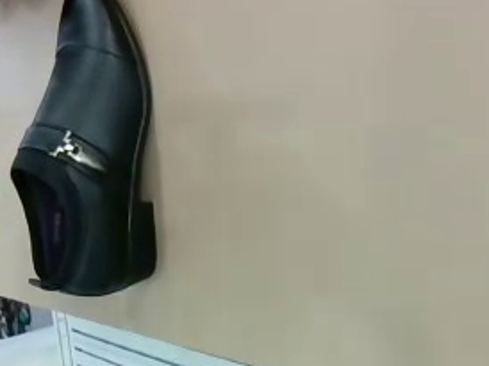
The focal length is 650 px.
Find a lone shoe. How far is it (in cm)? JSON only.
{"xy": [88, 141], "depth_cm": 48.9}
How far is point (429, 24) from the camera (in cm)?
33.4
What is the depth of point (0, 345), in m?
2.15
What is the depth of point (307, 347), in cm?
45.5
